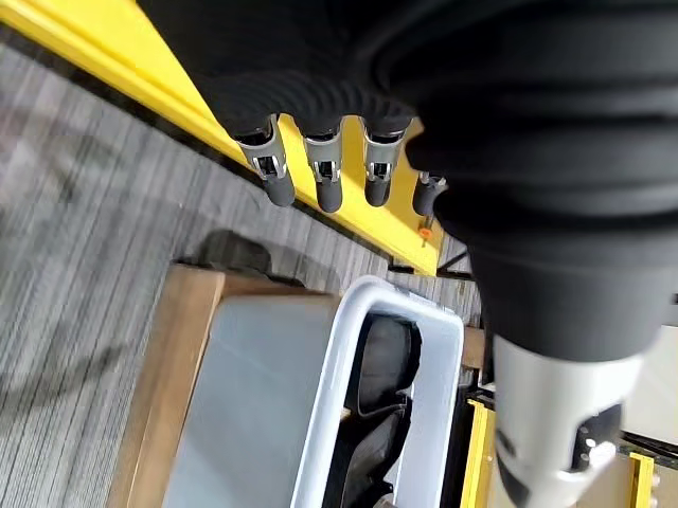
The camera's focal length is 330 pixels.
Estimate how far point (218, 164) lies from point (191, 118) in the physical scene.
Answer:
roughly 20.3 centimetres
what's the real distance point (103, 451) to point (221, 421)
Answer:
roughly 24.5 centimetres
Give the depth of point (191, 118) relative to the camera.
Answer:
roughly 34.5 centimetres
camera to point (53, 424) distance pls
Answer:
roughly 42.7 centimetres
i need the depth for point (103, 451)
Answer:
roughly 47.5 centimetres
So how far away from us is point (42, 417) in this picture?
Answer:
roughly 41.8 centimetres
